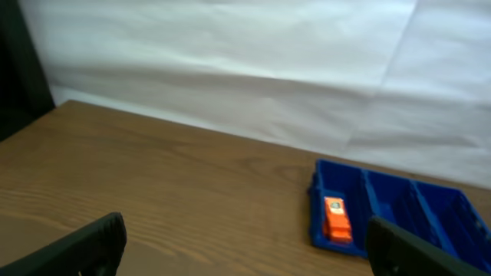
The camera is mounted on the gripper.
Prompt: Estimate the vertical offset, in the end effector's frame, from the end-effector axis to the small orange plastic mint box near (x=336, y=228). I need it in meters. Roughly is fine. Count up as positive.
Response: -0.27

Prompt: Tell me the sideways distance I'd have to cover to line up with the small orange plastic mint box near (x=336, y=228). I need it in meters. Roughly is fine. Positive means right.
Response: +0.16

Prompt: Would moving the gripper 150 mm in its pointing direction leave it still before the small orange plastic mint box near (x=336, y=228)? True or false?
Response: True.

